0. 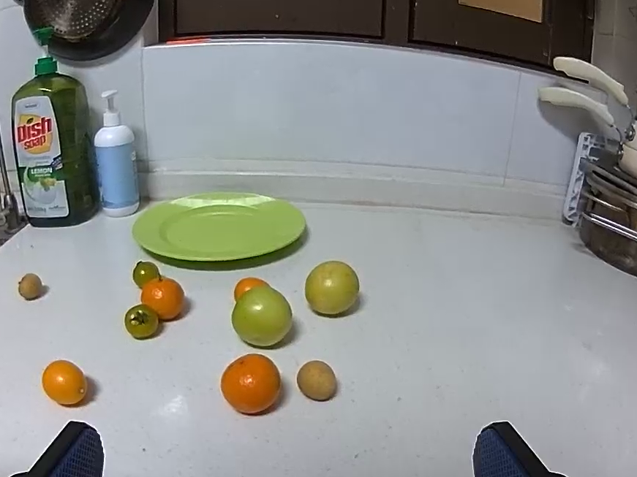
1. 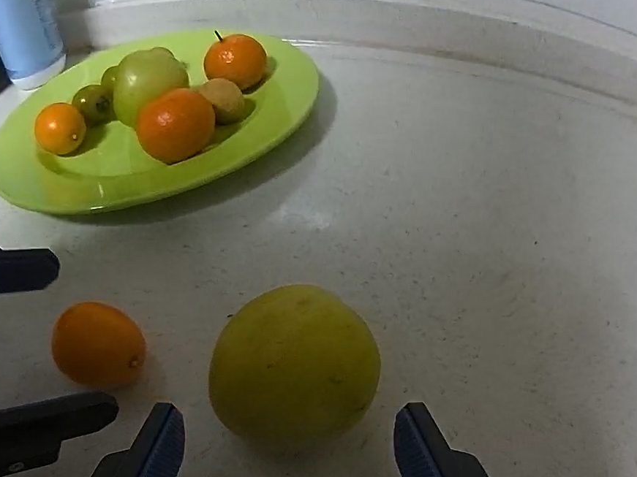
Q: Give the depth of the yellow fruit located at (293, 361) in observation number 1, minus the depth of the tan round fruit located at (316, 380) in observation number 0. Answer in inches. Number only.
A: -8.0
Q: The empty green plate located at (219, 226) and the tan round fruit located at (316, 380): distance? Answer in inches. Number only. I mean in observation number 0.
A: 13.1
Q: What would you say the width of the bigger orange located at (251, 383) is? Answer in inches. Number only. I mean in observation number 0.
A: 1.7
